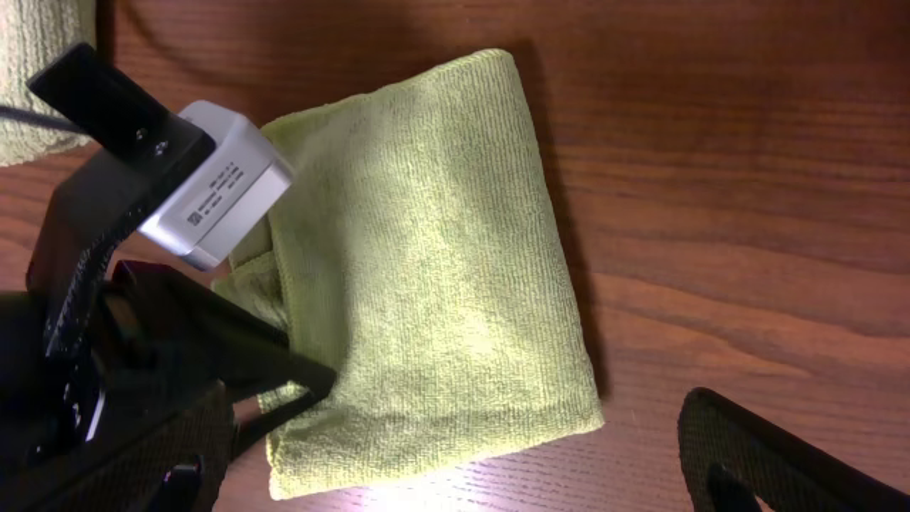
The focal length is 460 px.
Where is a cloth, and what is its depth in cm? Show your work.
Location: (400, 263)
Edge pixels: (347, 100), (437, 466)
Span in pixels = √((437 - 347)² + (466 - 100)²) = 377 px
Actual span ≈ 16.8 cm
Distance = focal length · actual span / span in pixels = 460 · 16.8 / 377 = 20.5 cm
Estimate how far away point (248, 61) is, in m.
0.237
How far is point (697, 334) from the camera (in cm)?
19.7
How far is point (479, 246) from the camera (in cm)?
19.1
